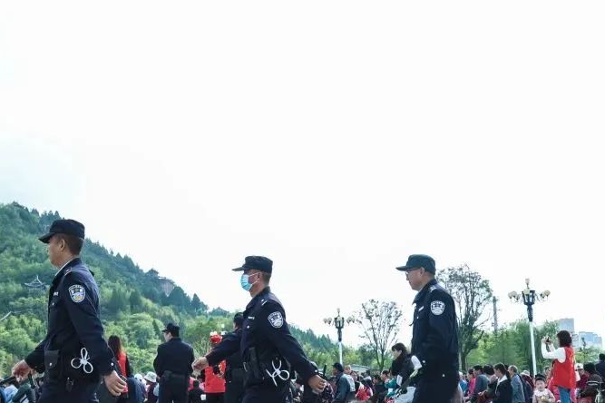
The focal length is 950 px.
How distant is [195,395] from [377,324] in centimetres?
4471

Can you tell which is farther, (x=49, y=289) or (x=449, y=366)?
(x=449, y=366)

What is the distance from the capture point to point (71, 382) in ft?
18.7

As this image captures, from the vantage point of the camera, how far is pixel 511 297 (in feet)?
186

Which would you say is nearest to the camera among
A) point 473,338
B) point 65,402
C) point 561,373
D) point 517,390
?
point 65,402

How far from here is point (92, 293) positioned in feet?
18.9

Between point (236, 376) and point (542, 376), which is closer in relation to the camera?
point (236, 376)

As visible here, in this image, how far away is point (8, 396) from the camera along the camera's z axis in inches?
848

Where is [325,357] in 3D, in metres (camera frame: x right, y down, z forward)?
(1.77, 12.50, 77.15)

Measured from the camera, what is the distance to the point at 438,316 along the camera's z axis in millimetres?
7186

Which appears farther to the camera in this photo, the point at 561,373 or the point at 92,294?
the point at 561,373

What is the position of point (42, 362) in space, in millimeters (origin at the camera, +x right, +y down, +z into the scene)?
(-1714, 1063, 6191)

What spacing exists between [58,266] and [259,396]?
5.94ft

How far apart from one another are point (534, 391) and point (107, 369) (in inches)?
518

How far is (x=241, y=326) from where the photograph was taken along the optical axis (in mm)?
7543

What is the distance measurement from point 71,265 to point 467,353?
195ft

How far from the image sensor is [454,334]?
7.28m

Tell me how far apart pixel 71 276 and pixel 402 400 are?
33.8 ft

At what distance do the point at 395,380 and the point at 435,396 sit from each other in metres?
10.9

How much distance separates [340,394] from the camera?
18.9 m

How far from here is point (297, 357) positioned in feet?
22.5

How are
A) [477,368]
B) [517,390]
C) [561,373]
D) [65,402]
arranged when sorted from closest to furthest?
[65,402]
[561,373]
[517,390]
[477,368]

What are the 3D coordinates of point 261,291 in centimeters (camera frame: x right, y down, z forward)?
(-31, 69, 729)
